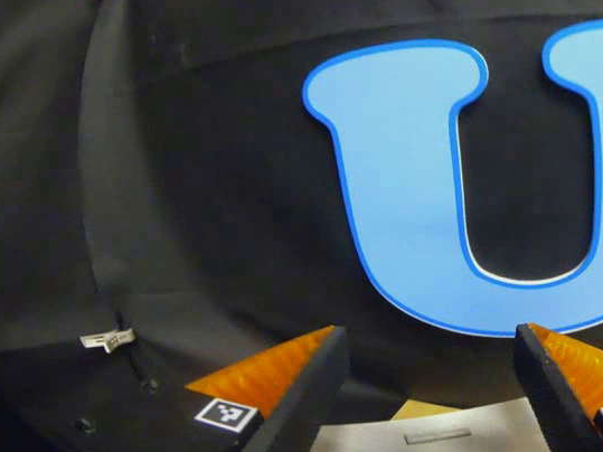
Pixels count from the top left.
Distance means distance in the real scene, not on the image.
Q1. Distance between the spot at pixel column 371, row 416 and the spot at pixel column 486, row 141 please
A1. ~58.3 cm.

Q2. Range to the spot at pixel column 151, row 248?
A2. ~57.8 cm.

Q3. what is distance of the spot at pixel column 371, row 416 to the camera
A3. ~57.2 cm.

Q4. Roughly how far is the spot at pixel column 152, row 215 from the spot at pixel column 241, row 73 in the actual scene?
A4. ~32.0 cm.

